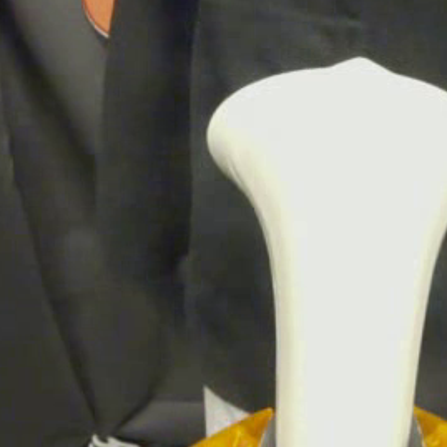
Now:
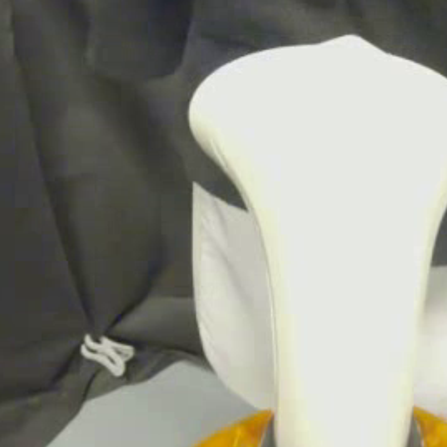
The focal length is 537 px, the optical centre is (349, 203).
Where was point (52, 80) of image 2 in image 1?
[52, 202]
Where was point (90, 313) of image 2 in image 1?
[96, 416]
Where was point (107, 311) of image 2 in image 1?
[112, 414]
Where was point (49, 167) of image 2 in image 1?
[52, 281]
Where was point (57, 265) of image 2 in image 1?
[63, 372]
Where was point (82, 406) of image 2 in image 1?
out of view
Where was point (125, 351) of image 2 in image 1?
out of view
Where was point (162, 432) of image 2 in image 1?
out of view
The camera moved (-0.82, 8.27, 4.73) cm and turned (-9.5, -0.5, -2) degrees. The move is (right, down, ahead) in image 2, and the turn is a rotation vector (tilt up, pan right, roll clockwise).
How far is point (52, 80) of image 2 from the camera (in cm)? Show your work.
Match in image 1: (52, 202)
Lens distortion: too large to triangulate
Depth by eye ~ 81.6 cm
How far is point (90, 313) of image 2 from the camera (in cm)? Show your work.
Match in image 1: (96, 416)
Lens distortion: too large to triangulate
Depth by eye ~ 120.0 cm
